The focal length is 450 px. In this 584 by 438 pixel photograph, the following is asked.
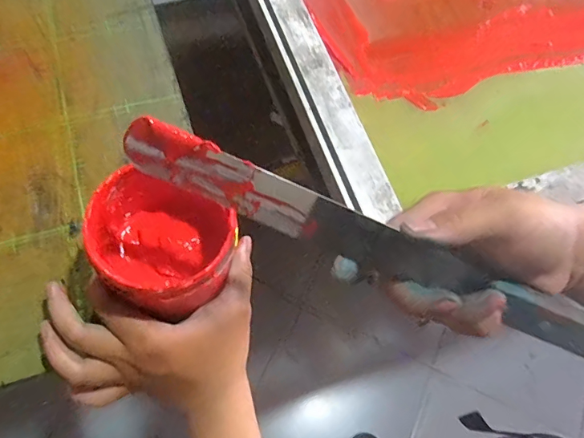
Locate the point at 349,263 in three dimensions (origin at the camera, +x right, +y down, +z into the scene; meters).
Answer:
(0.031, 0.025, 0.252)

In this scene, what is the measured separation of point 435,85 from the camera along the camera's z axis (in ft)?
1.39

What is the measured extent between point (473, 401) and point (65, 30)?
48.56 inches

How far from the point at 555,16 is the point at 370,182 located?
309 mm

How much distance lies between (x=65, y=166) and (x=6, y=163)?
0.05 m

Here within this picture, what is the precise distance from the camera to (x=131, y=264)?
0.30 metres

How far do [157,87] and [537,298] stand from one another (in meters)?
0.33

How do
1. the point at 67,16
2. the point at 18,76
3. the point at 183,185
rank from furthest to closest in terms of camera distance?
the point at 67,16 → the point at 18,76 → the point at 183,185

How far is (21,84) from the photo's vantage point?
386mm

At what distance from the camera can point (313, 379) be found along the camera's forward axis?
124.2 centimetres

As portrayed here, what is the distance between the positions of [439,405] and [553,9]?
103.2 centimetres

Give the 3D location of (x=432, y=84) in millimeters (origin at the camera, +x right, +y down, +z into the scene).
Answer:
(128, -123, 424)

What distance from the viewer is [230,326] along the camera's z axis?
0.944 feet

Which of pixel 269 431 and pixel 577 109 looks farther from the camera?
pixel 269 431

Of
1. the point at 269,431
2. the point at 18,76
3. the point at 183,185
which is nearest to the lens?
the point at 183,185

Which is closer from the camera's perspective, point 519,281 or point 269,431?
point 519,281

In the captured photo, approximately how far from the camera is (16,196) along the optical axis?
1.106ft

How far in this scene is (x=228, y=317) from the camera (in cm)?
29.0

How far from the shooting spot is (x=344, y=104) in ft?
1.23

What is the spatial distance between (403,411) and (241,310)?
3.587ft

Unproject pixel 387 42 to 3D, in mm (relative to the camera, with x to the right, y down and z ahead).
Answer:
(90, -169, 440)

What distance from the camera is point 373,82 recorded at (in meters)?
0.42

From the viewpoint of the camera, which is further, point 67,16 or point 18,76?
point 67,16
